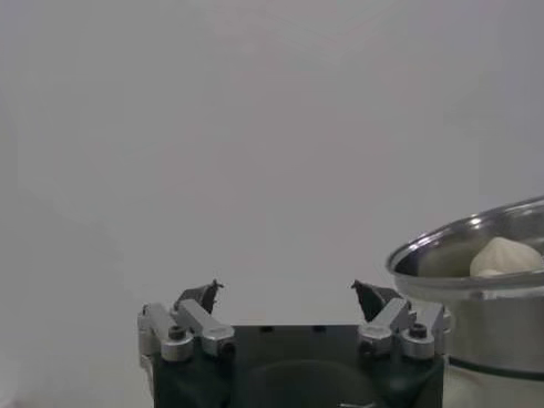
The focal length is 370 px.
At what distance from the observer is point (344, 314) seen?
63.7 cm

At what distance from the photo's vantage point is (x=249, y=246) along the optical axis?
63.0 centimetres

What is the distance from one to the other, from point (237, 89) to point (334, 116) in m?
0.175

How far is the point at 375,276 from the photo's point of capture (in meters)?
0.645

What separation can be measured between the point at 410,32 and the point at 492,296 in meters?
0.564

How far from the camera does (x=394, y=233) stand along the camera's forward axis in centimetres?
64.6

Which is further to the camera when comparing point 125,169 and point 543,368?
point 125,169

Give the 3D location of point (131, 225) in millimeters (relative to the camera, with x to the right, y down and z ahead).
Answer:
(-239, 37, 614)

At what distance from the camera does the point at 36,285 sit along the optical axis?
0.600m

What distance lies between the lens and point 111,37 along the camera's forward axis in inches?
24.14

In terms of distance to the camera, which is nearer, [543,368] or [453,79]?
[543,368]

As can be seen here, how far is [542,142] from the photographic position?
657mm

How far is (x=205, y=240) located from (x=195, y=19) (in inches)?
14.99

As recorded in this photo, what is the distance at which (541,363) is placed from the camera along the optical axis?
0.233 m

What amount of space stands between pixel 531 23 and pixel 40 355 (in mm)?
1044

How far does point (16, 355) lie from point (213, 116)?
0.520 meters

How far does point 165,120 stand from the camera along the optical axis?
62.0cm

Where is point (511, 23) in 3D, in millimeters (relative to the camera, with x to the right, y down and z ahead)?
(437, -328, 665)

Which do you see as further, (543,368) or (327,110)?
(327,110)

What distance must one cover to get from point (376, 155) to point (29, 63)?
610 millimetres

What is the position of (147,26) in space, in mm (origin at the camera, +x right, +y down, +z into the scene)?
(-213, -304, 619)
